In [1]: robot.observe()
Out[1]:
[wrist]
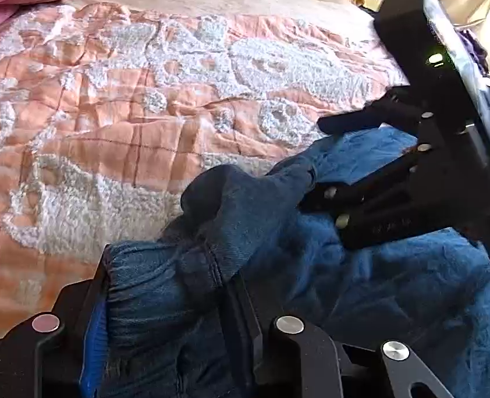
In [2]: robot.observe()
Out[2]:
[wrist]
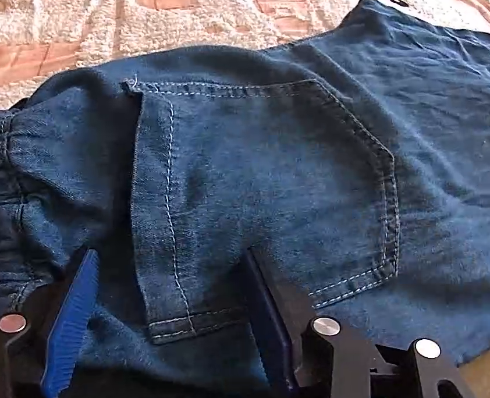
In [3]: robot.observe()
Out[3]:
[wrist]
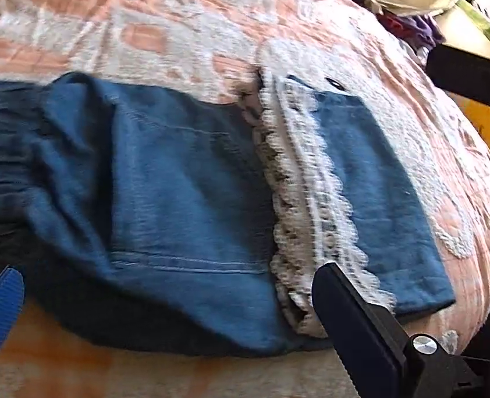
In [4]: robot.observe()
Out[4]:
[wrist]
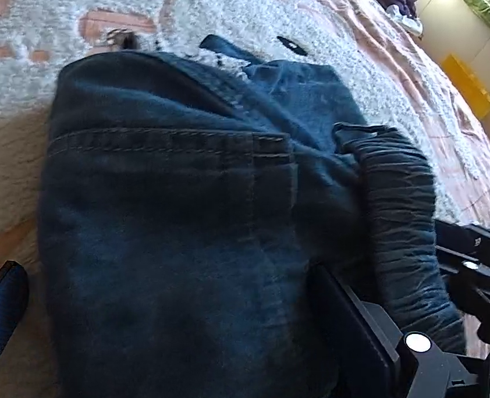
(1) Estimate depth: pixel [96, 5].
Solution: 19.0 cm
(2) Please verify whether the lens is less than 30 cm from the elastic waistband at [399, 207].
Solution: yes
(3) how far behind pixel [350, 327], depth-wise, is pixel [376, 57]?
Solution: 28.2 cm
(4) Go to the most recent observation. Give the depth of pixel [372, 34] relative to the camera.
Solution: 42.3 cm
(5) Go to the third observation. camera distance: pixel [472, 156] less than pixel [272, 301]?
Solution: no
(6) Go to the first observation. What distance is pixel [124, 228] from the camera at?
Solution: 20.6 cm
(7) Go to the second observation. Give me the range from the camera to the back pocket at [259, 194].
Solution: 13.1 cm
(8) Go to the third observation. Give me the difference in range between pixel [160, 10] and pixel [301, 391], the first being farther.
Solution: 16.0 cm
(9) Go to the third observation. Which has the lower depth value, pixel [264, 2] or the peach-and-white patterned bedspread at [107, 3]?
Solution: the peach-and-white patterned bedspread at [107, 3]
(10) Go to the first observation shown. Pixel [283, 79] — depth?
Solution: 41.2 cm
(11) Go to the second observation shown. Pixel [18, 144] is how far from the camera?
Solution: 10.2 cm
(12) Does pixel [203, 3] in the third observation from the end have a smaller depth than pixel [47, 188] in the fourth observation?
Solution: no
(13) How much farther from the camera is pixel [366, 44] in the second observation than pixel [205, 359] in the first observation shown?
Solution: 7.3 cm
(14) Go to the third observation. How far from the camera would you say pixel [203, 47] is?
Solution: 34.4 cm
